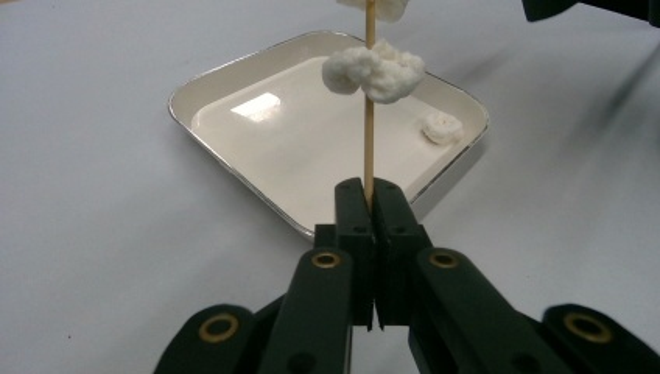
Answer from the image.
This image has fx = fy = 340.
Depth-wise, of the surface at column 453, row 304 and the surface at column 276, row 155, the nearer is the surface at column 453, row 304.
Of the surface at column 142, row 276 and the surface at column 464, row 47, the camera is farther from the surface at column 464, row 47.
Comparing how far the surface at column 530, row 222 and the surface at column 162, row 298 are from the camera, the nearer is the surface at column 162, row 298.
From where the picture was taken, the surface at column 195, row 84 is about 20.5 centimeters away.
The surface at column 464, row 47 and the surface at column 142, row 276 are 30.8 centimeters apart.
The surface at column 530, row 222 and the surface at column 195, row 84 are 20.6 centimeters apart.
